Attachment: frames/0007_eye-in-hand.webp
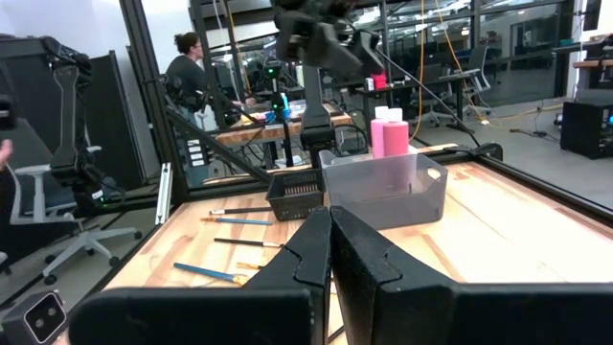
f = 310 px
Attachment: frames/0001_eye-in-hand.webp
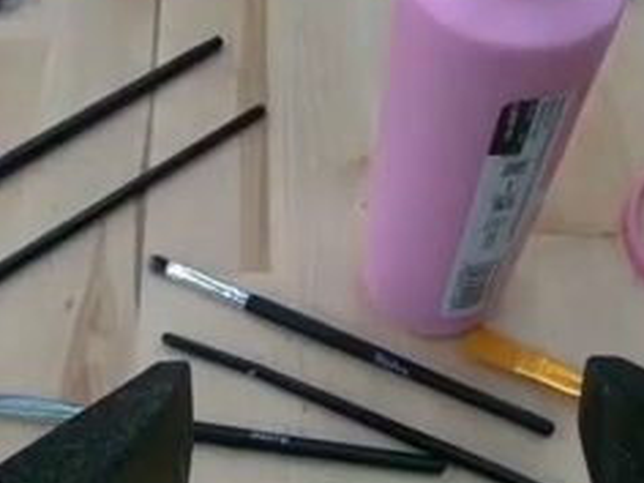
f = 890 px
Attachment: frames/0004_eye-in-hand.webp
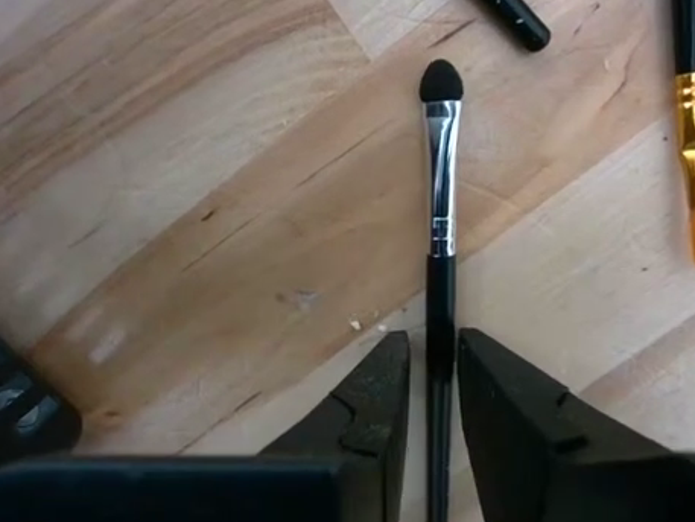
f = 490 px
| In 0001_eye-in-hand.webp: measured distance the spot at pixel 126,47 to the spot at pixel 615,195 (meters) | 0.20 |
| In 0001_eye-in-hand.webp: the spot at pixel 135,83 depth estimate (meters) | 0.34 |
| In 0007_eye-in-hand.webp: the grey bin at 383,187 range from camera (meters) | 0.62 |
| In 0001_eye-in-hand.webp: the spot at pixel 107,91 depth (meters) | 0.34 |
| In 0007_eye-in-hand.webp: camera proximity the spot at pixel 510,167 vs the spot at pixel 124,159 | spot at pixel 510,167 |
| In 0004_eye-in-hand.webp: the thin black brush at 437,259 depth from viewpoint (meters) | 0.10 |
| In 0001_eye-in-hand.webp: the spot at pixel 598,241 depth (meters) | 0.31 |
